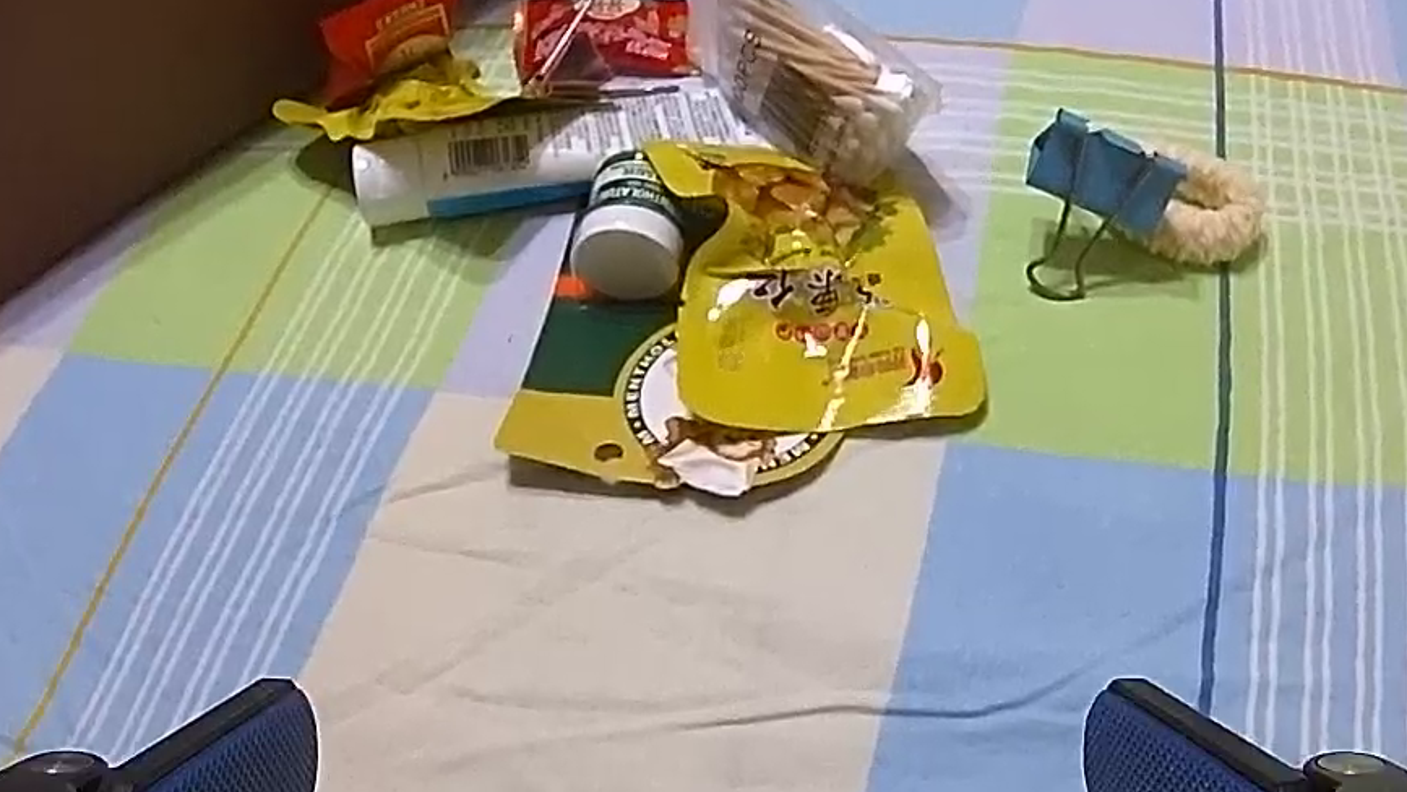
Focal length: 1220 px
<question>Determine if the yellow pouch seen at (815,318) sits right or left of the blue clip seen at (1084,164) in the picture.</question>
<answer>left</answer>
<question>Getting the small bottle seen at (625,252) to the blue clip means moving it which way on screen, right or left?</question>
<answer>right</answer>
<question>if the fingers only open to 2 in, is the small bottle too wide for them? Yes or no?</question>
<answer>No</answer>
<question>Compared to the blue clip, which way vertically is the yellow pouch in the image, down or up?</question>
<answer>down</answer>
